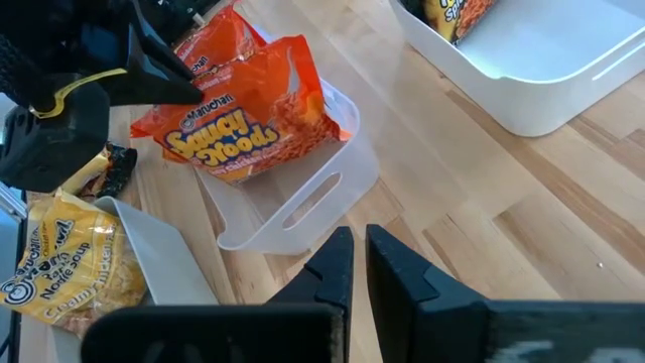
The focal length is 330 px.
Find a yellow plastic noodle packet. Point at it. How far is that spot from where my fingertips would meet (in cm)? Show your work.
Where the fingertips would meet: pixel (360, 237), depth ≈ 10.9 cm
Yellow plastic noodle packet: pixel (79, 280), depth ≈ 30.0 cm
Forward = object depth - fingertip depth = 30.0 - 10.9 = 19.1 cm
Right of the fingertips ≈ -24.3 cm
Down from the fingertips ≈ 7.4 cm
Total distance = √(forward² + right² + down²) = √(19.1² + (-24.3)² + 7.4²) = 31.8 cm
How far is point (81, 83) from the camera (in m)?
0.147
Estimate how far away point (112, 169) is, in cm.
42.5
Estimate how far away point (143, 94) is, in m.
0.207
